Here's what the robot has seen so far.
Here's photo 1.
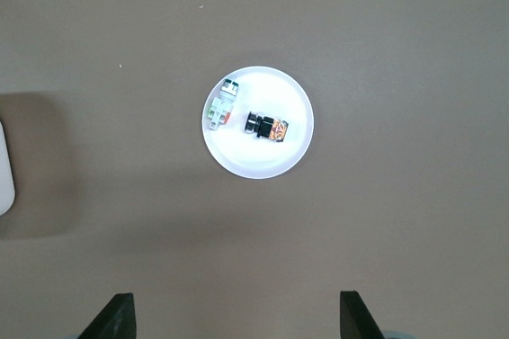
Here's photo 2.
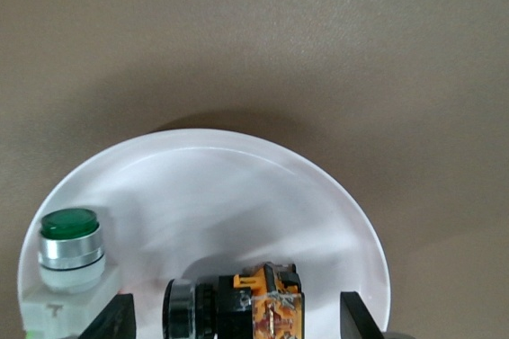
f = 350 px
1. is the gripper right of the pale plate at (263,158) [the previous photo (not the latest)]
No
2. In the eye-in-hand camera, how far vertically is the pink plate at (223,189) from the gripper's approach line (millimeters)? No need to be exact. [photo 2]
49 mm up in the tool frame.
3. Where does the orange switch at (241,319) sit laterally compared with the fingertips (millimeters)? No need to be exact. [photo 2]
Roughly 2 mm right for the orange switch at (241,319).
